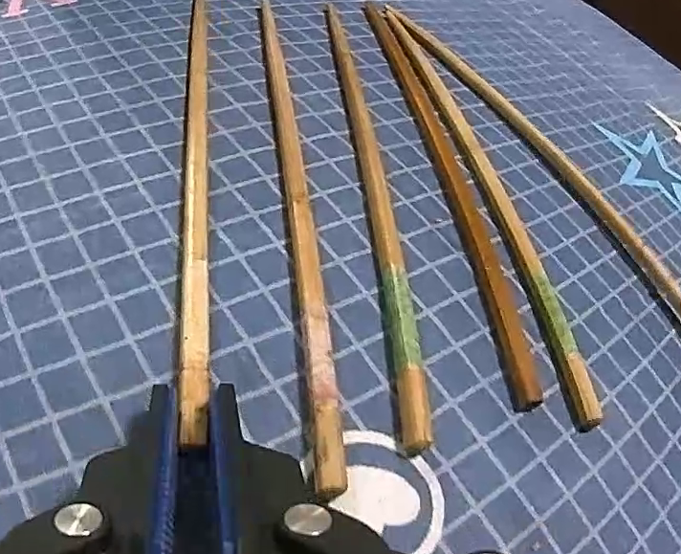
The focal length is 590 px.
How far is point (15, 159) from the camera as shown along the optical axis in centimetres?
16.3

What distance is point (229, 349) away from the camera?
142mm

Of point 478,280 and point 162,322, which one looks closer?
point 162,322

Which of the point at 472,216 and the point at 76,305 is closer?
the point at 76,305

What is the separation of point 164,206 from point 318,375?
7.0cm

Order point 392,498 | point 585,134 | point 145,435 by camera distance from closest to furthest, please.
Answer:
point 145,435
point 392,498
point 585,134

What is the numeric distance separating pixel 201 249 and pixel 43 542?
102 mm

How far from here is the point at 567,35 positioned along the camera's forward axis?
0.374 metres

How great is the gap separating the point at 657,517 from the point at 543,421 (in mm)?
49

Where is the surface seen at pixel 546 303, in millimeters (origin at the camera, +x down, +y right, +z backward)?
(8, 66, -178)

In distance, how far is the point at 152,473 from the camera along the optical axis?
0.278 ft

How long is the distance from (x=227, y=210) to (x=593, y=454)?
130 mm

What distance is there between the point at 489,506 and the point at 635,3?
98.9cm

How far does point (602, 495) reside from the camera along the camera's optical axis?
0.470 feet

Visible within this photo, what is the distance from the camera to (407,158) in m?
0.214

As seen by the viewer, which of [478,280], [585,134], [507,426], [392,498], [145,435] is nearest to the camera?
[145,435]

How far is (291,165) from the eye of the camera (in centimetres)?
18.8

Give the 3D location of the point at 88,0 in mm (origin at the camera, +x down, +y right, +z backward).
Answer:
(-135, -115, -242)

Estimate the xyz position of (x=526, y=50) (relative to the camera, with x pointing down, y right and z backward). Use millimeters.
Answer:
(-132, 118, -325)

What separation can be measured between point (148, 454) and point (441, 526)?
73 millimetres

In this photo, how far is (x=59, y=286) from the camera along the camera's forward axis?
5.45 inches

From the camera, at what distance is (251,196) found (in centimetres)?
17.8
